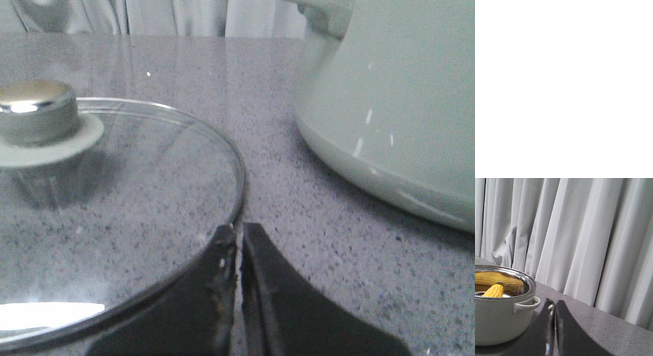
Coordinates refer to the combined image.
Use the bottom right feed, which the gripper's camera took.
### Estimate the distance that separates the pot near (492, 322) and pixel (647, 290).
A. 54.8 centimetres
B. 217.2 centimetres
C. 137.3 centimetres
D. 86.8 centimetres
A

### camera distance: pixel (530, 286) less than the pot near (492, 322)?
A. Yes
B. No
B

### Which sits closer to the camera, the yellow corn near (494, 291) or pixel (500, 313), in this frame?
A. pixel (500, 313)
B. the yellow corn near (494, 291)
A

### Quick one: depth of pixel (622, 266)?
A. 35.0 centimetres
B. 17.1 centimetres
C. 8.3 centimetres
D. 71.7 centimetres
D

